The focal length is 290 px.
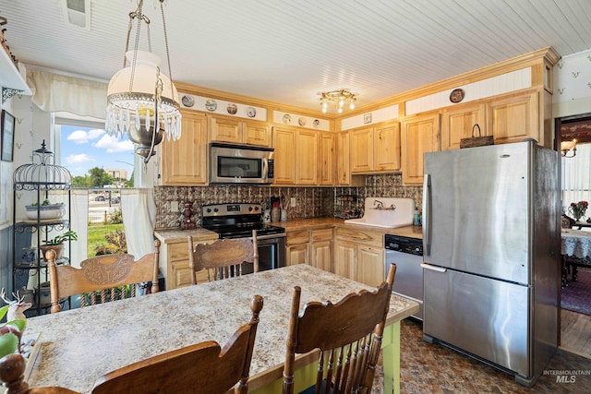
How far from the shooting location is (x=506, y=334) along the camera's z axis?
207 centimetres

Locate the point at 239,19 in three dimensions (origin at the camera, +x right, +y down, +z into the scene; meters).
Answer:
(-0.37, -1.17, 1.92)

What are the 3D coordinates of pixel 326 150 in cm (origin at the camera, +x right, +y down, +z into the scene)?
(45, -67, 419)

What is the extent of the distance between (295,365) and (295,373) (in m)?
0.10

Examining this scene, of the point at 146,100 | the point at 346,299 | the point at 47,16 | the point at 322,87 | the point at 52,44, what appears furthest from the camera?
the point at 322,87

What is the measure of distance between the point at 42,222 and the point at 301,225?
246 centimetres

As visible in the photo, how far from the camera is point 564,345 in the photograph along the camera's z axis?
2.48m

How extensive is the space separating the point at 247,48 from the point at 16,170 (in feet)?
7.31

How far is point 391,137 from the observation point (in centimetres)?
350

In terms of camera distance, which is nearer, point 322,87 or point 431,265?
point 431,265

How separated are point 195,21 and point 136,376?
6.86ft

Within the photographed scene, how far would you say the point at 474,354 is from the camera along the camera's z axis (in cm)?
225

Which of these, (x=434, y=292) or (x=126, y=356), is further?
(x=434, y=292)

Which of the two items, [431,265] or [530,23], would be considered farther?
[431,265]

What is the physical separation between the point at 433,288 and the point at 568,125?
133 inches

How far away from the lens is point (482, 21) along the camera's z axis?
1.96m

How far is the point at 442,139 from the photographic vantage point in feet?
9.82

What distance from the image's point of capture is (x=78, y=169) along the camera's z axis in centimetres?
284

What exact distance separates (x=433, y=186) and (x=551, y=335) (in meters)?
1.44

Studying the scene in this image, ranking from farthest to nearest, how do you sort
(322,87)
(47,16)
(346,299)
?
(322,87), (47,16), (346,299)

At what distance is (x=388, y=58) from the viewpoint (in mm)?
2477

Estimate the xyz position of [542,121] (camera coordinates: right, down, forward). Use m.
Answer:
(2.02, -0.62, 2.38)

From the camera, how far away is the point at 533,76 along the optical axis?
242 centimetres
